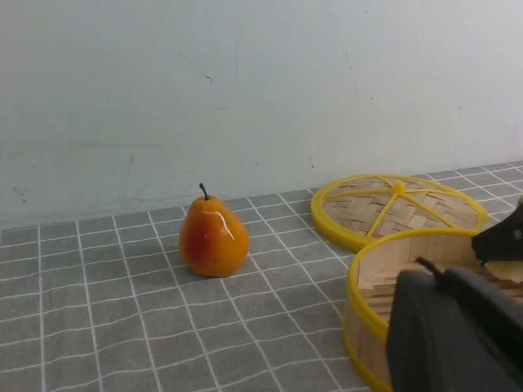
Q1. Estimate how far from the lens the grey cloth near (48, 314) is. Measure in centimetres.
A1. 59.2 cm

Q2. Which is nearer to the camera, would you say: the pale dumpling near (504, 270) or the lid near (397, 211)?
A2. the pale dumpling

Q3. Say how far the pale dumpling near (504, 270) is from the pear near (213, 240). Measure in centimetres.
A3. 27.1 cm

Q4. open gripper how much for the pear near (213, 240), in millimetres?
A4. 78 mm

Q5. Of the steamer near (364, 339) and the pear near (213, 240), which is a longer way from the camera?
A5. the pear

